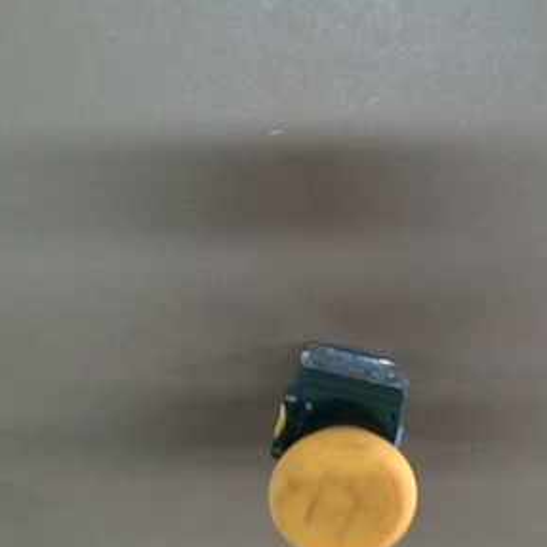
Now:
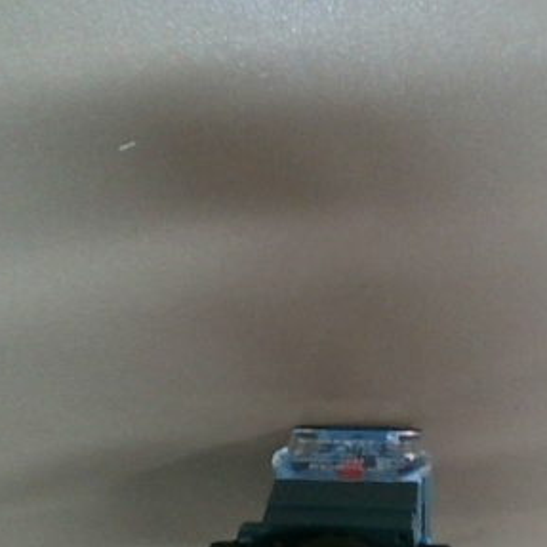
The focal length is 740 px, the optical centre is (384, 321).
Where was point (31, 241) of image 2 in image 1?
[190, 189]
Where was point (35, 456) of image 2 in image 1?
[160, 343]
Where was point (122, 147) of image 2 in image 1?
[265, 135]
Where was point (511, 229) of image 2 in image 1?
[522, 232]
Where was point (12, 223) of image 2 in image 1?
[180, 175]
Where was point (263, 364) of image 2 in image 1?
[333, 302]
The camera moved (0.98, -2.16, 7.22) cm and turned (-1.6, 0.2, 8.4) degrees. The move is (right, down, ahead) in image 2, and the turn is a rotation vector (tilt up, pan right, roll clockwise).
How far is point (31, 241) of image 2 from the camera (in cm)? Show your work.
In image 1: (190, 189)
Lens distortion: small
With the camera's turn undone = (190, 189) rotated by (1.6, -0.2, -8.4) degrees = (167, 198)
Shift in x = 167 - 31 = 136 px
Pixels from centre = 167 - 384 = -217 px
Depth = (focal length · move right - pixels from centre · move ahead) / shift = (740 · 0.98 - (-217) · 7.22) / 136 = (725.2 - (-1566.74)) / 136 = 2291.94 / 136 = 16.9 cm
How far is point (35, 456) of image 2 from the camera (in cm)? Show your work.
In image 1: (160, 343)
Lens distortion: small
With the camera's turn undone = (160, 343) rotated by (1.6, -0.2, -8.4) degrees = (162, 355)
Shift in x = 162 - 35 = 127 px
Pixels from centre = 162 - 384 = -222 px
Depth = (focal length · move right - pixels from centre · move ahead) / shift = (740 · 0.98 - (-222) · 7.22) / 127 = (725.2 - (-1602.84)) / 127 = 2328.04 / 127 = 18.3 cm
